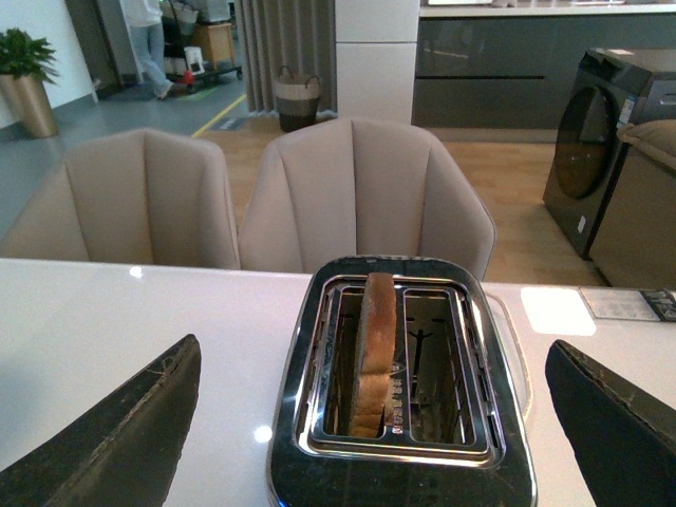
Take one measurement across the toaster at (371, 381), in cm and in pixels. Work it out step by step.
Real span ≈ 15.4 cm
Opposite edges: (282, 381), (511, 381)
Span in pixels = 511 − 282 = 229 px
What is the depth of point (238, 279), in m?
0.719
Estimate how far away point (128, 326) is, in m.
0.621
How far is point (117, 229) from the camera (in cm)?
88.3
